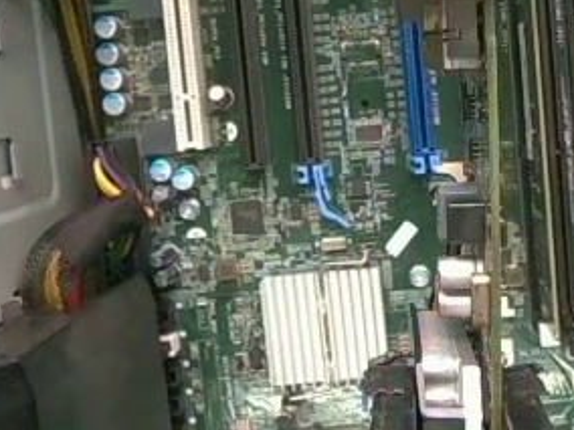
How far is the point at (164, 263) to the point at (100, 324)? Report lengths in inches.
approx. 2.5 in
Between the point at (542, 101) and the point at (453, 132), how far is it? Report lengths in inches.
approx. 1.3 in
Along the viewing direction, how far away is the point at (542, 101)? Report lengths in inches.
approx. 10.9 in
